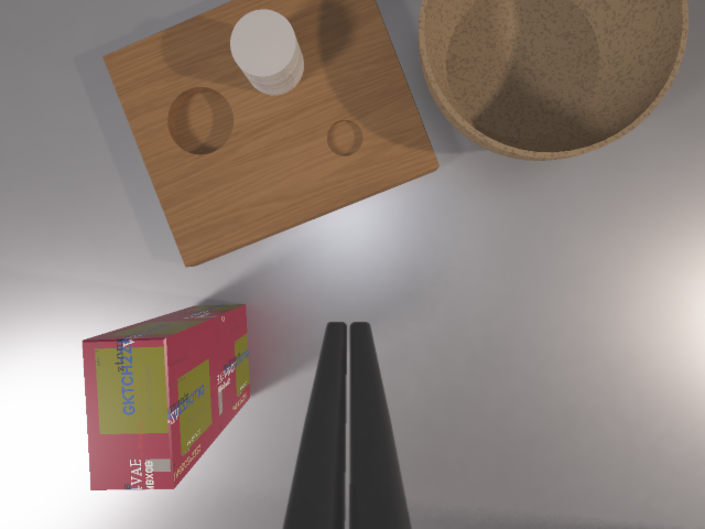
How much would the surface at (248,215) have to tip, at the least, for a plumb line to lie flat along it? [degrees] 90
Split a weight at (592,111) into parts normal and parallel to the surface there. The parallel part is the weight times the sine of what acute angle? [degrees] 52
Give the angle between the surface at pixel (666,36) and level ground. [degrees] 81
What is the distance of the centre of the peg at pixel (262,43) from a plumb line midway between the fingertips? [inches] 6.2
